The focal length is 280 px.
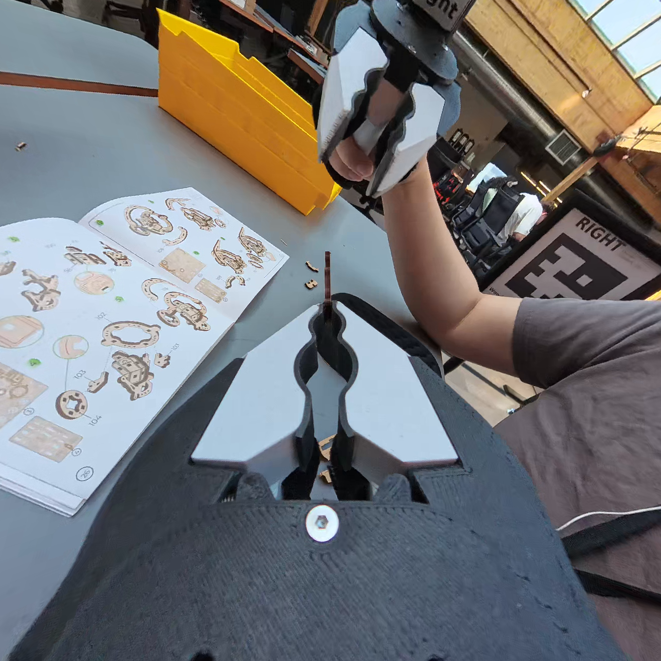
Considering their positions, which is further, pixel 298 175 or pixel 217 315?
pixel 298 175

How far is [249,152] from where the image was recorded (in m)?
0.419

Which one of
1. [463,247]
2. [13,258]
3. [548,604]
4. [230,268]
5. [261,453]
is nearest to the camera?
[548,604]

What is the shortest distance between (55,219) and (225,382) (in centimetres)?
22.1

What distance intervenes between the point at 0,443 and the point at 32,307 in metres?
0.074

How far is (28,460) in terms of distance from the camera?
128 mm

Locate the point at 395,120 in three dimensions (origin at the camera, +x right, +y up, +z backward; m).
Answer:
(0.044, 0.141, -0.186)

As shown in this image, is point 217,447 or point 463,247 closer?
point 217,447

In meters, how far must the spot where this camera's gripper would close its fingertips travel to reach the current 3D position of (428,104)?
0.146

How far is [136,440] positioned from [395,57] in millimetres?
290

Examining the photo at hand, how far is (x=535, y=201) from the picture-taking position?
2657 mm

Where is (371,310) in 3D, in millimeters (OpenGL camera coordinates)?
(53, 27, -359)

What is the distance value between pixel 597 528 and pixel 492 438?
0.270m

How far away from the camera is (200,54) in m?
0.354

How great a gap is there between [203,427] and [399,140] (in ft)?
0.552

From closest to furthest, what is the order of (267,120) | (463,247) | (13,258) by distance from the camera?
1. (13,258)
2. (267,120)
3. (463,247)

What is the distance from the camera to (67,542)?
0.122 meters

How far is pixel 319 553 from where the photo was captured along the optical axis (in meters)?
0.047

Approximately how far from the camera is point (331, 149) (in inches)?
5.74

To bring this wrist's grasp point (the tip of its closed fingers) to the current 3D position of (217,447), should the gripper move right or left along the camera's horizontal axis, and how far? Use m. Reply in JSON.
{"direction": "left", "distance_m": 0.027}

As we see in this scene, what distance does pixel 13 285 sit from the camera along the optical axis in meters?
0.158

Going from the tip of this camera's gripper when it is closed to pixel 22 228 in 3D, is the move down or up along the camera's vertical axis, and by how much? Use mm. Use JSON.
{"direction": "up", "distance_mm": 51}

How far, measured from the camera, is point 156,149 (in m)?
0.341

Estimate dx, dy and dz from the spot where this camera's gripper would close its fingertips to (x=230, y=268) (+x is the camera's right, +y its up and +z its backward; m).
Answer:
(-0.096, 0.046, -0.116)

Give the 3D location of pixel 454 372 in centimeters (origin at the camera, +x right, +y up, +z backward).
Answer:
(91.7, -31.2, -205.4)

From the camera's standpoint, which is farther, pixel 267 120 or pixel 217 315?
pixel 267 120

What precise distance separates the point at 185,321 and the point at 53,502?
115 mm
